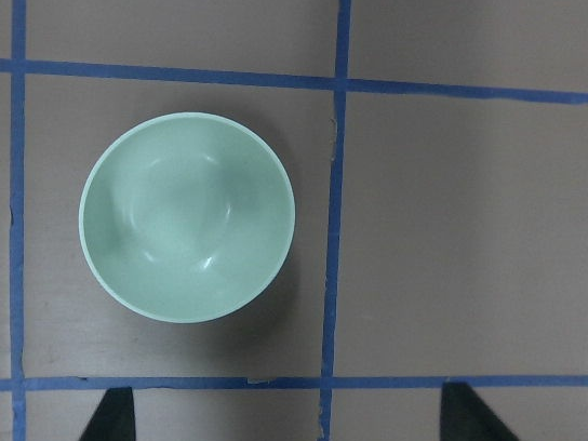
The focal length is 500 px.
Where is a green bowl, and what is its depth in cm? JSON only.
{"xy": [188, 205], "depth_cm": 39.4}
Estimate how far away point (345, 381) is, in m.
0.418
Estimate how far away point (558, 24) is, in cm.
41.0
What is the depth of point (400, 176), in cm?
41.1
